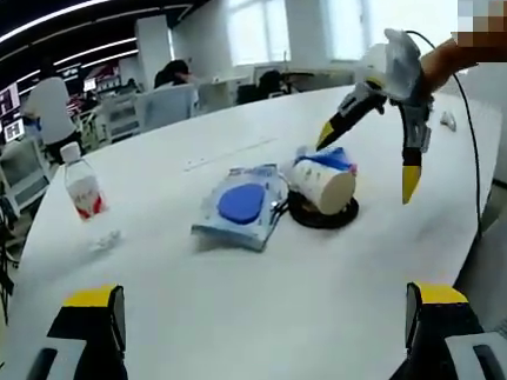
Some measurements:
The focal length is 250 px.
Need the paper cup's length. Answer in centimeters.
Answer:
Roughly 9.6 centimeters at its longest.
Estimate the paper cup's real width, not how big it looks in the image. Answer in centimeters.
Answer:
Approximately 5.8 centimeters.
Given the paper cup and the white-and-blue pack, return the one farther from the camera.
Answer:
That's the white-and-blue pack.
